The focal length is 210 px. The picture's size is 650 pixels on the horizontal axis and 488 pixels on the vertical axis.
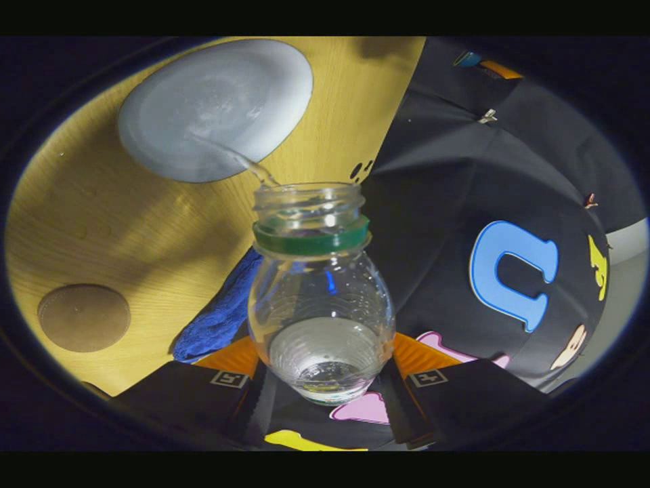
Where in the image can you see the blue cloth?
[217, 318]

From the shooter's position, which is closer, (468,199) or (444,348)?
(444,348)

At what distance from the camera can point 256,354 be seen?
96mm

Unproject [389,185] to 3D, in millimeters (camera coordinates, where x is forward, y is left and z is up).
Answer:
(531, -179, 189)

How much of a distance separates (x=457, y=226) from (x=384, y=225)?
7.60 inches

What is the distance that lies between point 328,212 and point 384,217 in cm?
42.6

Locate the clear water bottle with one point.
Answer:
(321, 298)

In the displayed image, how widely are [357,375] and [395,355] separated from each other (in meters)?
0.028

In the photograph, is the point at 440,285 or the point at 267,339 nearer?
the point at 267,339

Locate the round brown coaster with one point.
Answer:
(84, 318)

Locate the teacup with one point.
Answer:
[217, 108]

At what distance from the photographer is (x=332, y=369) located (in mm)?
75

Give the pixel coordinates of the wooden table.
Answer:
(148, 237)

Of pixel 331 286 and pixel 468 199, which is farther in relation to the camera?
pixel 468 199

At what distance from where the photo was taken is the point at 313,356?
0.244 feet

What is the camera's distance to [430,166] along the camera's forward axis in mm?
514

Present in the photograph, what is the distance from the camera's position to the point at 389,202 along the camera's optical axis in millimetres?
491

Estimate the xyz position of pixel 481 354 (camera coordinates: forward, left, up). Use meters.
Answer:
(0.253, -0.326, -0.246)

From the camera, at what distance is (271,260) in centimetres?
8.0

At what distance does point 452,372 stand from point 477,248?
0.428 metres

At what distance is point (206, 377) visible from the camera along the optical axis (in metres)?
0.059

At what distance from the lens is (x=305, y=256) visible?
0.071 meters
